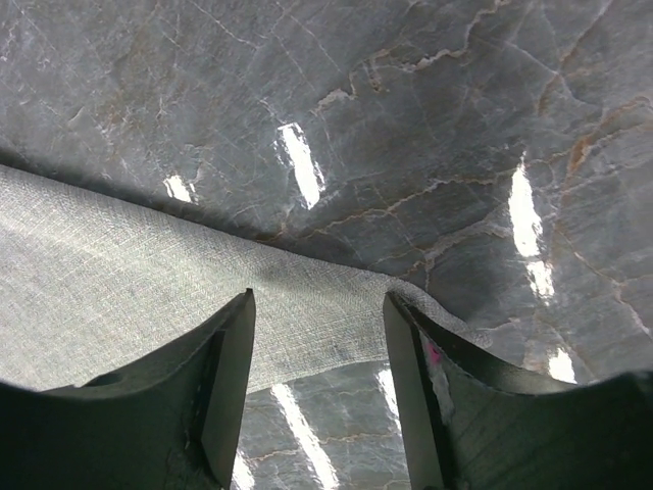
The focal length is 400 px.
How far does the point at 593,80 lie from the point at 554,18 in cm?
2.0

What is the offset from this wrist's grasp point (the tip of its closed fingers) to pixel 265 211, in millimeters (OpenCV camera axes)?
(-21, -34, 4)

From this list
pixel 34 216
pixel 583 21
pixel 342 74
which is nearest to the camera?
pixel 583 21

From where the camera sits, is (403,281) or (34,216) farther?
(34,216)

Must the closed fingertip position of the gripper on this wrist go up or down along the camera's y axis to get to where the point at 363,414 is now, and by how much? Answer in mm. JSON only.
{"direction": "down", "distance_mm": 57}

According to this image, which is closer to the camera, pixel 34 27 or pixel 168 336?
pixel 34 27

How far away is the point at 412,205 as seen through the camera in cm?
13.6

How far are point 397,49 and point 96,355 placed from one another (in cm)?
21.9

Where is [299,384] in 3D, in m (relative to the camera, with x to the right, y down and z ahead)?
(-0.012, 0.065, 0.187)

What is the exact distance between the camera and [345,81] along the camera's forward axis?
125 mm

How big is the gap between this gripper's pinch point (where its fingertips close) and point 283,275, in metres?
0.022

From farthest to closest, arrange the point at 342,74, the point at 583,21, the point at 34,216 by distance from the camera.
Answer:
the point at 34,216 > the point at 342,74 > the point at 583,21

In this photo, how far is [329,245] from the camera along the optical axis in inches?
5.97

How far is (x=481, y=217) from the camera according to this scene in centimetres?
13.1

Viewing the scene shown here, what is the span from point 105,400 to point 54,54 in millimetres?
157

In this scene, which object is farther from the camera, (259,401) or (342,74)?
(259,401)

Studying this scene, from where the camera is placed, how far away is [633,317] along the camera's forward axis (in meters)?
0.131

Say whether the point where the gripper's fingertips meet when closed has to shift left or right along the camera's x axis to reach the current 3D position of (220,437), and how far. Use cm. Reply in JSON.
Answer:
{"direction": "left", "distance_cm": 2.4}

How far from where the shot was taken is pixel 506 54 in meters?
0.110

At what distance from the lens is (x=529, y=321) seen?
0.141 m

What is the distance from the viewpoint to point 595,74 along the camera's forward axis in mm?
107

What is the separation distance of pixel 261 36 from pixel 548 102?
0.292 ft

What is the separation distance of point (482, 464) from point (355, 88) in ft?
0.348

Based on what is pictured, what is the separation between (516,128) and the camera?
11.7 centimetres

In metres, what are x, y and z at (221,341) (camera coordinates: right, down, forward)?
(-0.026, 0.024, 0.101)

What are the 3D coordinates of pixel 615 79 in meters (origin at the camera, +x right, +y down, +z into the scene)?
(0.078, -0.045, 0.106)

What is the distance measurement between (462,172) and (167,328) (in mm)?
154
